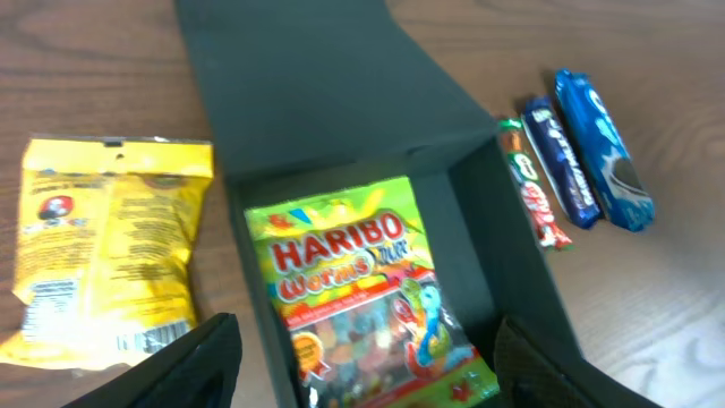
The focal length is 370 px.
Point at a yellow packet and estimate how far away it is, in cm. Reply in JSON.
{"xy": [111, 196], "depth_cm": 22.8}
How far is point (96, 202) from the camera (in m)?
0.224
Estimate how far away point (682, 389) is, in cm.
37.9
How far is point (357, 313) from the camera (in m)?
0.266
